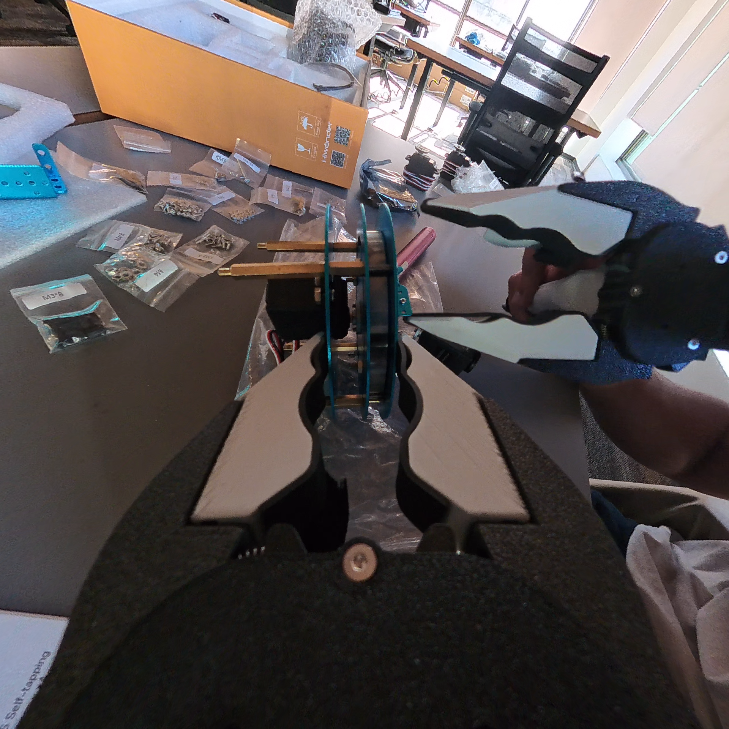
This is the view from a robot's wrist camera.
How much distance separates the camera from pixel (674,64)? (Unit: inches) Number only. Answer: 133.9
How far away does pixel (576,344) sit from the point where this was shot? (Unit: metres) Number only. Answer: 0.162
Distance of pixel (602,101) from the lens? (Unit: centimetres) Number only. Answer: 421.8
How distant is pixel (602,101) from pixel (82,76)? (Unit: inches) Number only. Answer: 244.6
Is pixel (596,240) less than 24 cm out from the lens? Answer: Yes
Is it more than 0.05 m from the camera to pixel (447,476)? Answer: Yes
